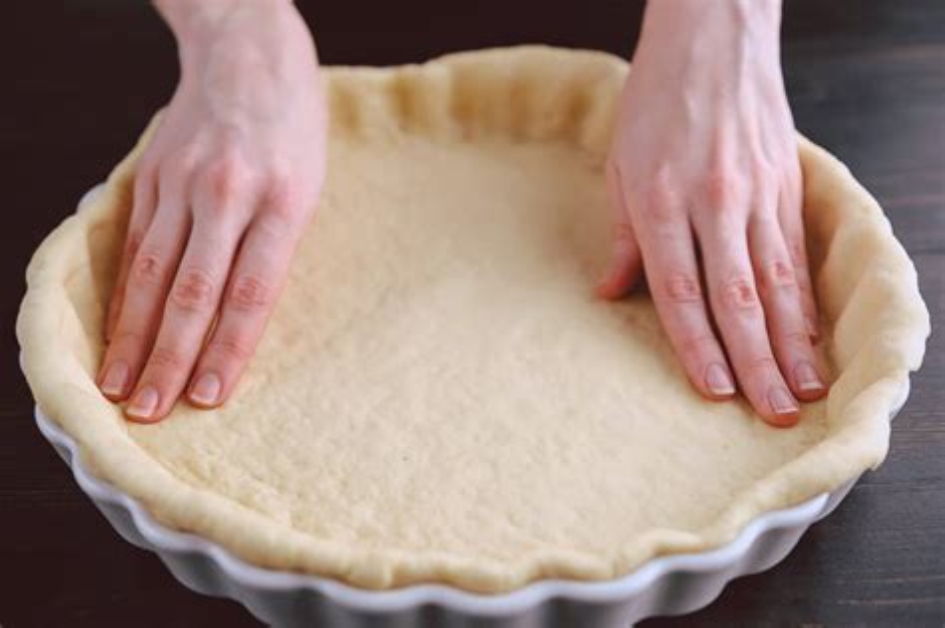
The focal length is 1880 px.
What is the true length of the pie crust dough at pixel (473, 349), not its size in pixels? The actual length of the pie crust dough at pixel (473, 349) is close to 11.3 inches.
What is the depth value of the pie crust dough at pixel (473, 349)? From the lens, the pie crust dough at pixel (473, 349) is about 24.4 inches away.
